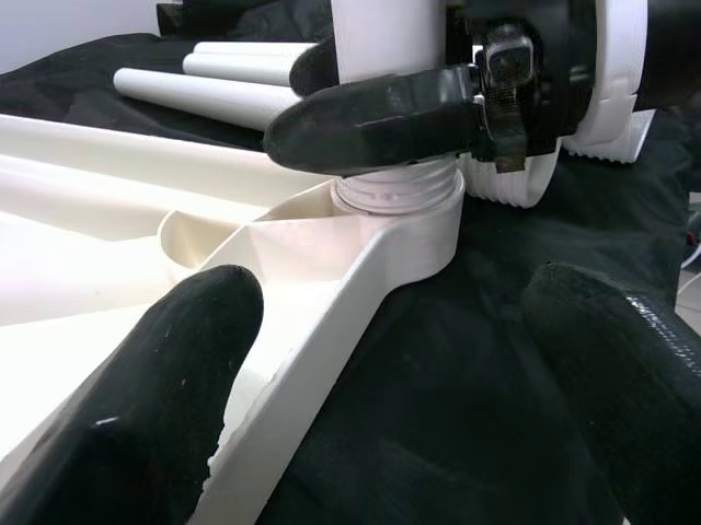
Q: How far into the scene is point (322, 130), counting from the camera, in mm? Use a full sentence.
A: Point (322, 130) has a depth from the camera of 126 mm.
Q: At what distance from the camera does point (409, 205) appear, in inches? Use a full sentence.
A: The camera is separated from point (409, 205) by 6.4 in.
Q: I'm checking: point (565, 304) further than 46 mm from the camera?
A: Yes
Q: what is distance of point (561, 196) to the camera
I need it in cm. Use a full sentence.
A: Point (561, 196) has a depth from the camera of 23.6 cm.
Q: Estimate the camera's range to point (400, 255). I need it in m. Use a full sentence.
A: Relative to the camera, point (400, 255) sits at a depth of 0.176 m.
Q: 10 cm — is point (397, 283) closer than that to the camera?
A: No
